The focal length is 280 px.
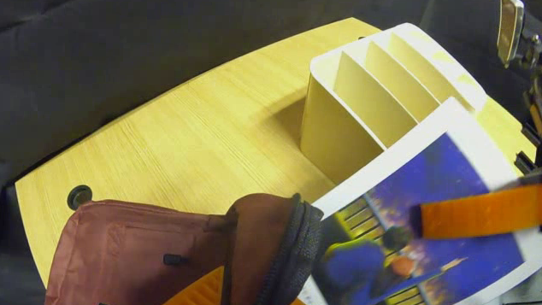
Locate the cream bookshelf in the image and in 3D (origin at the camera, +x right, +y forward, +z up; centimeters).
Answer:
[366,90], at (15.0, 39.7, 10.7)

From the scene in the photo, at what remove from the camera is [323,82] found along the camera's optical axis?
13.58 inches

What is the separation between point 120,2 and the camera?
10.95 inches

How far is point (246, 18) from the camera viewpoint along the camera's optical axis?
0.49 metres

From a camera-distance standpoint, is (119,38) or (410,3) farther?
(410,3)

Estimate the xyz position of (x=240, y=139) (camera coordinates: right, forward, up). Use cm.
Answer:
(-5.4, 49.2, 2.7)

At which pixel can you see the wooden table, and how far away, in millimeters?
[195,142], 476 millimeters

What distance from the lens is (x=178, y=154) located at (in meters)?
0.46

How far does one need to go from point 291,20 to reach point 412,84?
0.37 meters

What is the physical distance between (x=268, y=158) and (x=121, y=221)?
0.27 meters

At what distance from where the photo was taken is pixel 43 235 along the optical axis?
321mm

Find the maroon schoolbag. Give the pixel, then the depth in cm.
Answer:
(126, 261), 27.0 cm

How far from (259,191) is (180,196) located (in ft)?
0.41

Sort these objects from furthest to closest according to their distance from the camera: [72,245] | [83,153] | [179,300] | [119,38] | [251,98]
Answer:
[251,98] → [83,153] → [119,38] → [72,245] → [179,300]

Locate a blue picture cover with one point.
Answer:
(366, 270)

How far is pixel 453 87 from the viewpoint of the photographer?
0.42m

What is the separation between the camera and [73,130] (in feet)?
1.32

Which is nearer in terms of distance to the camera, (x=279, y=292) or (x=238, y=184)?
(x=279, y=292)

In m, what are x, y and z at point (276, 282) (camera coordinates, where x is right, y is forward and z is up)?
(0.005, 0.111, -0.066)

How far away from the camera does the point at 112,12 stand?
28.4cm

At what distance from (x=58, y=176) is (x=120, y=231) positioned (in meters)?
0.24
